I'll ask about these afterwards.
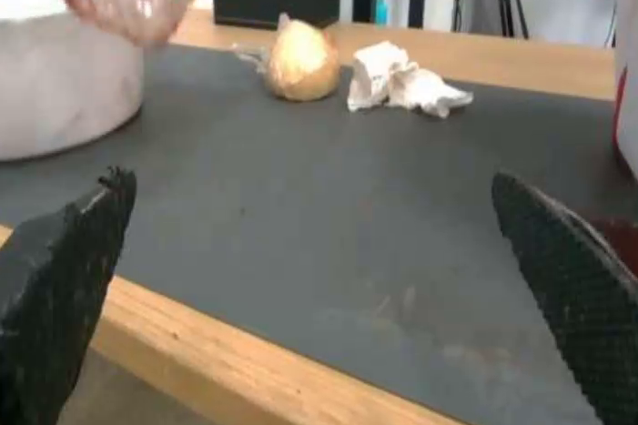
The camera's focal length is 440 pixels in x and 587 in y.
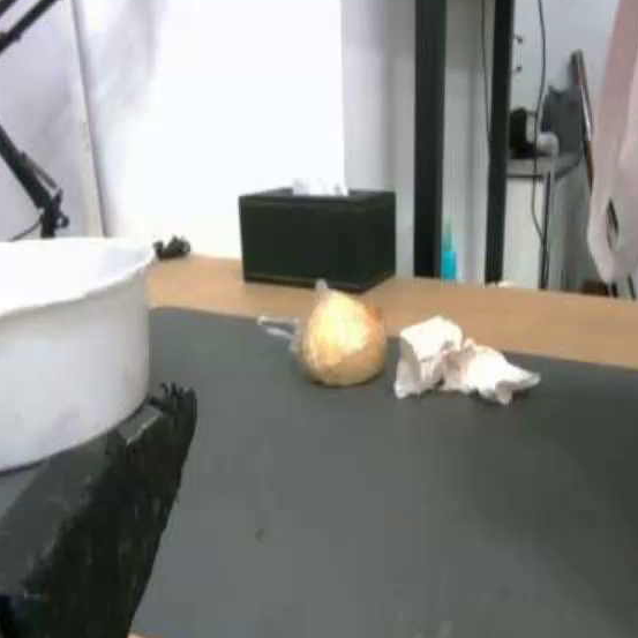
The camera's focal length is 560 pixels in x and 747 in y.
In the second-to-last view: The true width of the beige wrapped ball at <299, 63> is three inches.
